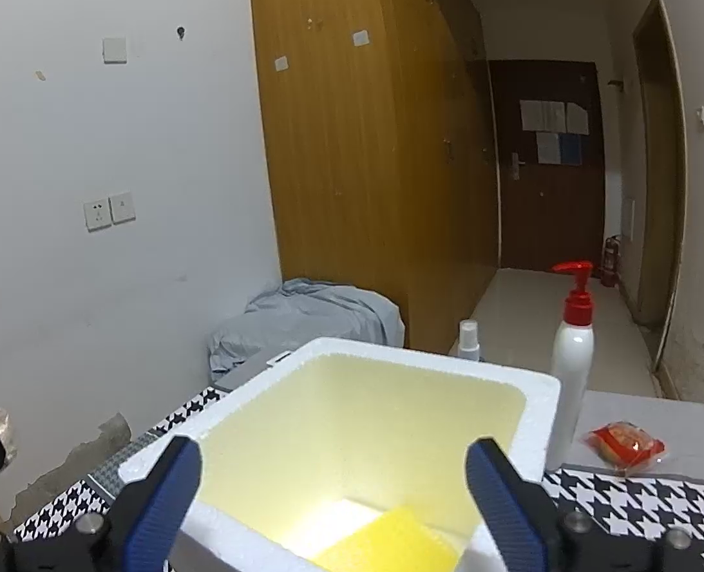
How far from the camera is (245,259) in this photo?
1.54 m

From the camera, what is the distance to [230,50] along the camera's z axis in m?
1.34

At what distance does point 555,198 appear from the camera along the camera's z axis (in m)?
3.30

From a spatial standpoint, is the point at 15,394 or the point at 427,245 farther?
the point at 427,245

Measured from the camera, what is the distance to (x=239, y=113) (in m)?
1.44

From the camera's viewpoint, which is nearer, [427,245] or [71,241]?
[71,241]

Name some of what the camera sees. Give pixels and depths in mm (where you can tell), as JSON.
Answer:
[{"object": "pump bottle", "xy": [572, 347], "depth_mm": 296}, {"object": "foam net", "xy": [384, 549]}, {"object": "tabletop", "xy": [654, 514]}]

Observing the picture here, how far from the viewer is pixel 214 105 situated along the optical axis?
4.317 feet

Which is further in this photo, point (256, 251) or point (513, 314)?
point (513, 314)

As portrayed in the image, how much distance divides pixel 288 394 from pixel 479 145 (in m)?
2.89

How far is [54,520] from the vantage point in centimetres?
27.5

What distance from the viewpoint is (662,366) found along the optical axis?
160.1cm

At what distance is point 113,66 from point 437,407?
1.31 m

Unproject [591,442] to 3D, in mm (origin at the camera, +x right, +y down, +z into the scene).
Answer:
(263, 159, 346)

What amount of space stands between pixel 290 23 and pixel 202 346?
4.405ft

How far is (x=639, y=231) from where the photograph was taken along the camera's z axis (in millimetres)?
2294

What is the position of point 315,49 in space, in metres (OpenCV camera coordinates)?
(-0.127, -0.937, 1.348)

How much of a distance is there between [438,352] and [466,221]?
871mm
